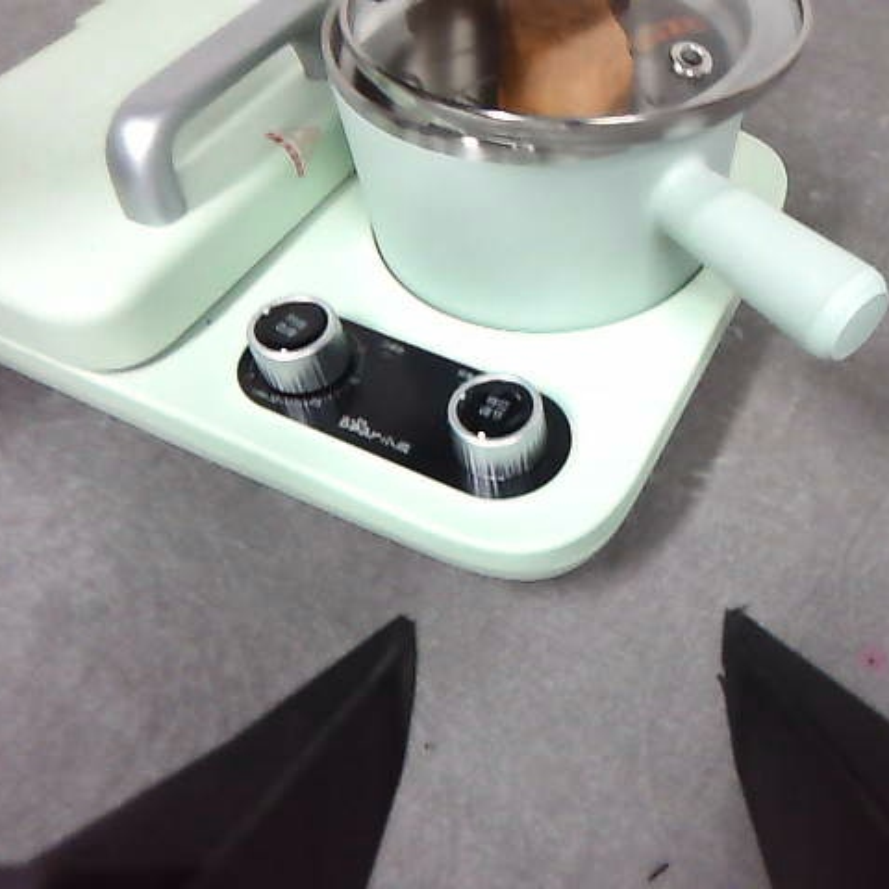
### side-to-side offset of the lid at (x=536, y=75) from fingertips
0.4 inches left

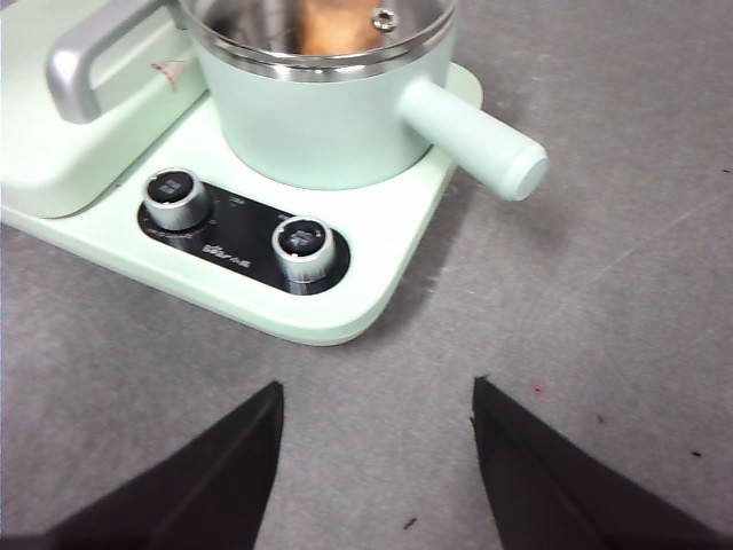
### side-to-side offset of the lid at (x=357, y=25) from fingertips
0.4 inches left

